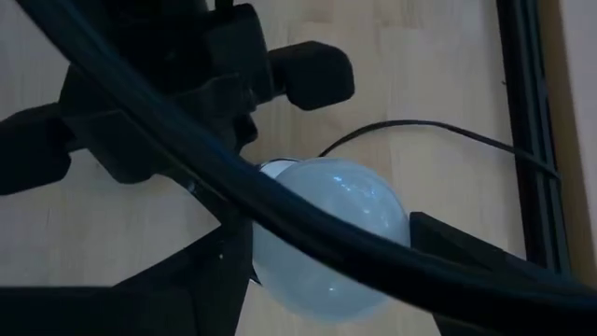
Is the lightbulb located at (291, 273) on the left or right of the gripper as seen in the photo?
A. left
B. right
A
